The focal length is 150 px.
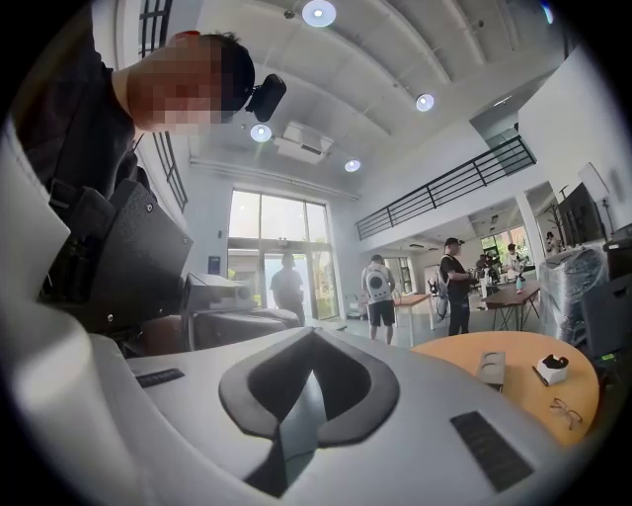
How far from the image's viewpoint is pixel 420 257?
8.099m

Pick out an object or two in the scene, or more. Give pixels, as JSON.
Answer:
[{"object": "table", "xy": [513, 389]}, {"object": "box", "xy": [492, 367]}]

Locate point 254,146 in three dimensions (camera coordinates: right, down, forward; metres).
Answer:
(-2.154, -3.613, 4.369)

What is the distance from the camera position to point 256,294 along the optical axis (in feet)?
14.161

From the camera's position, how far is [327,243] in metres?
6.245

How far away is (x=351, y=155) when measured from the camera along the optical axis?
5.730 meters

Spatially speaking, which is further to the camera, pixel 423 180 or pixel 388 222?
pixel 388 222

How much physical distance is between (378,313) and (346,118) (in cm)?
589.2

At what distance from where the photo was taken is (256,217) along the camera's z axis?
4.870 metres

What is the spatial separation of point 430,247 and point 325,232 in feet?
18.822

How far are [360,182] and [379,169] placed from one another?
44.41 inches

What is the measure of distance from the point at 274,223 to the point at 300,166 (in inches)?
103.88

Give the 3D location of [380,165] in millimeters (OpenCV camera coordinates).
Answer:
(2758, -3620, 5574)

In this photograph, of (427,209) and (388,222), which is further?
(388,222)

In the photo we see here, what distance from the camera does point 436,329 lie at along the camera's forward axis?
8.511 feet

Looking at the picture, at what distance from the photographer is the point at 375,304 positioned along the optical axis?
8.062 feet

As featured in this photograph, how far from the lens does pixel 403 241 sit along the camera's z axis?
5.394m

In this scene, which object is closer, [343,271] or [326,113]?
[326,113]
